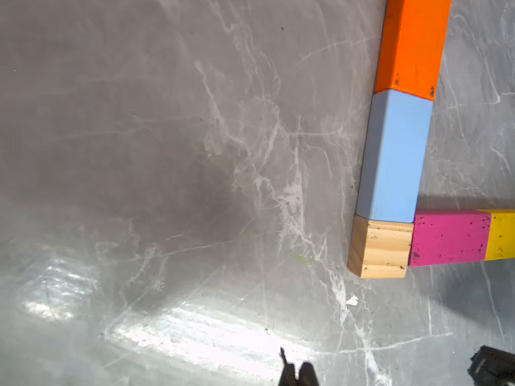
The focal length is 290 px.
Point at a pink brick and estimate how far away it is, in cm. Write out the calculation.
Pixel: (450, 235)
Edges: (449, 211), (450, 263)
Size in pixels = √((450 − 449)² + (263 − 211)²) = 52 px
True size ≈ 3.0 cm
Distance = focal length × true size ÷ size in pixels = 290 × 3.0 ÷ 52 = 16.7 cm
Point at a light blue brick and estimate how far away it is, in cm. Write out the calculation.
Pixel: (401, 112)
Edges: (364, 151), (423, 161)
Size in pixels = √((423 − 364)² + (161 − 151)²) = 60 px
True size ≈ 3.2 cm
Distance = focal length × true size ÷ size in pixels = 290 × 3.2 ÷ 60 = 15.5 cm
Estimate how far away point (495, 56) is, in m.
0.178
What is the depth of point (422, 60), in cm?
14.2
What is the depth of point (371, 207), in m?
0.145
